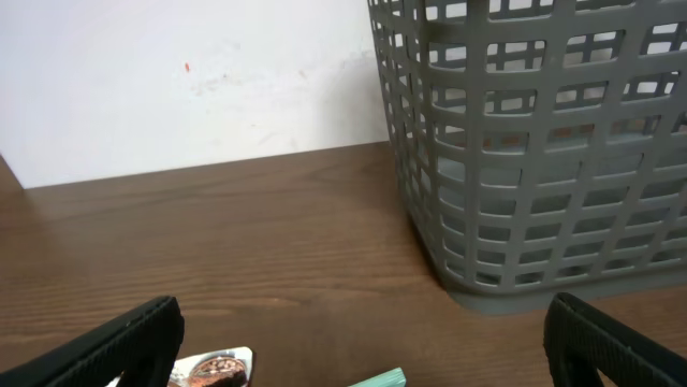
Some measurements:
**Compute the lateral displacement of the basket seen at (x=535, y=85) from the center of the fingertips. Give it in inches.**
The arm's lateral step to align the jaws with the basket is 3.6 inches to the right.

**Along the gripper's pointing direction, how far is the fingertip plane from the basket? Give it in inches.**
Projected onto the approach axis, the distance from the fingertips to the basket comes to 4.0 inches.

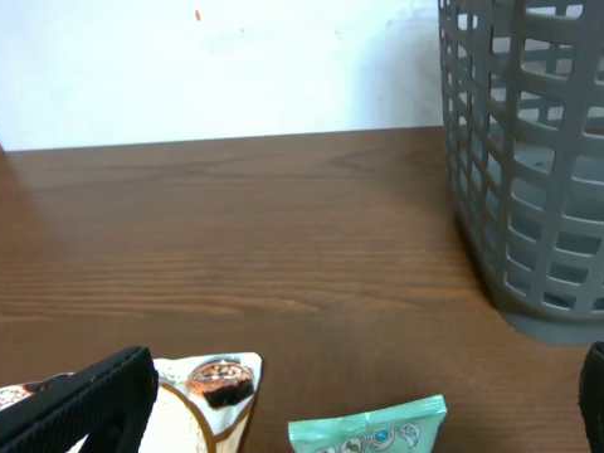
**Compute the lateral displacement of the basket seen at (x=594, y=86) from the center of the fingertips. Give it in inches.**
The arm's lateral step to align the jaws with the basket is 3.9 inches to the right.

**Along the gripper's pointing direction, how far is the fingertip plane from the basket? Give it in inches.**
Projected onto the approach axis, the distance from the fingertips to the basket comes to 3.8 inches.

